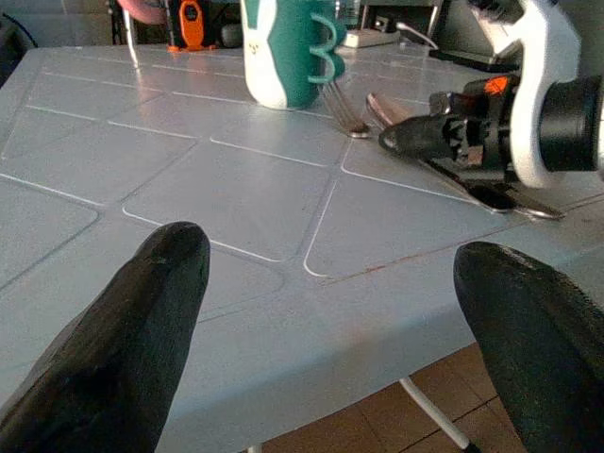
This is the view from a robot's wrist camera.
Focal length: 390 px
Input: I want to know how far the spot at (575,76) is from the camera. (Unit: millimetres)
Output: I'd say 196 millimetres.
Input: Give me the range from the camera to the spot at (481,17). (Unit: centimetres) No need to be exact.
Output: I'd say 21 centimetres.
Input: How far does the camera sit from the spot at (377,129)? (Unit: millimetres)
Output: 324 millimetres, roughly.
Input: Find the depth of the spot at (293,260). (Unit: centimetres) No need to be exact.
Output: Its depth is about 17 centimetres.
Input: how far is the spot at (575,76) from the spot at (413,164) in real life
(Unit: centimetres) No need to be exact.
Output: My estimate is 10 centimetres.
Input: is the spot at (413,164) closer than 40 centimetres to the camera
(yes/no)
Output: Yes
